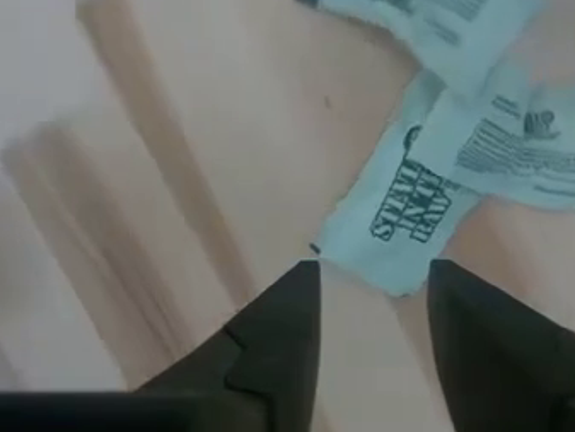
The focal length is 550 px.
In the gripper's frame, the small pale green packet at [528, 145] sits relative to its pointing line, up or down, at 0.012 meters up.
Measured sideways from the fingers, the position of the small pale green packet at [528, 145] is 0.046 meters to the right.
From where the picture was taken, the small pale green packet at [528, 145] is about 0.153 meters away.
